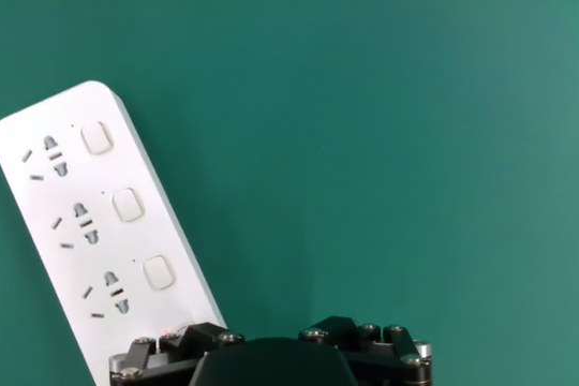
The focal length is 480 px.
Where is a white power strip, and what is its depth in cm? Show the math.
Location: (116, 253)
Edges: (41, 257), (167, 200)
Span in the image = √((167 - 41)² + (257 - 200)²) = 138 px
Physical span ≈ 7.6 cm
Depth = focal length · physical span / span in the image = 480 · 7.6 / 138 = 26.4 cm
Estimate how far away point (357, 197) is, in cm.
30.6
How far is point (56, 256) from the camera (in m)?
0.27
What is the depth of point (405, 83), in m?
0.31
